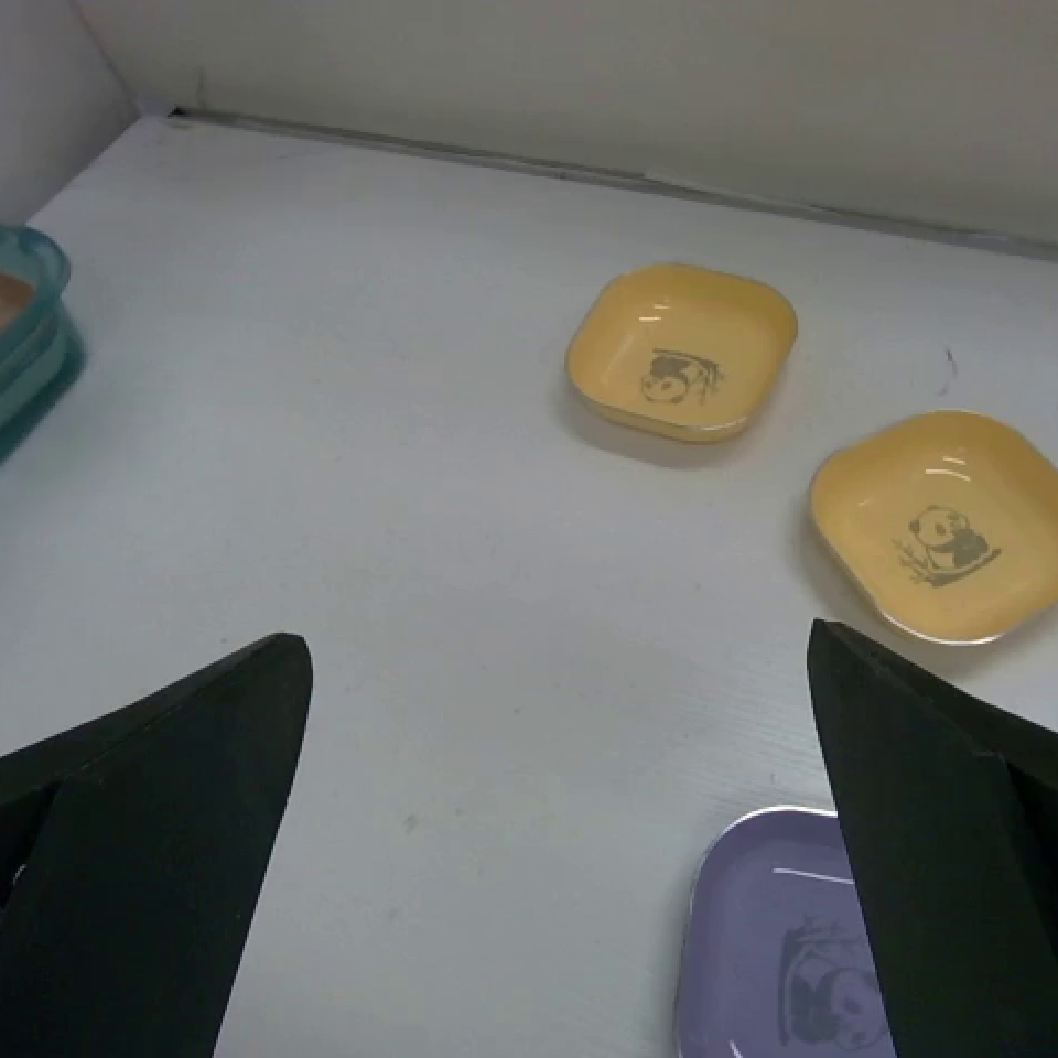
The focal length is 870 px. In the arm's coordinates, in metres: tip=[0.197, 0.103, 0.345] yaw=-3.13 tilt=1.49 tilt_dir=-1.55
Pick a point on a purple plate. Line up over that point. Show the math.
Purple plate: at (776, 959)
Going straight down, the gripper lands at: (657, 965)
Gap right in the picture ≈ 0.056 m
Gap up in the picture ≈ 0.000 m
Picture right, in the arm's axes = (cos(yaw), sin(yaw)) = (cos(-3.13), sin(-3.13)) = (-1.000, -0.012)
Picture up, in the arm's axes = (-sin(yaw), cos(yaw)) = (0.012, -1.000)
Move = gap right × picture right + gap up × picture up = 0.056 × (-1.000, -0.012) + 0.000 × (0.012, -1.000) = (-0.056, -0.001) m
New position = tip + move = (0.197, 0.103) + (-0.056, -0.001) = (0.141, 0.102) m
Length of the move = √((-0.056)² + (-0.001)²) = 0.056 m
Lined up before moving (within 0.02 m)? 0.056 ≥ 0.02, so no
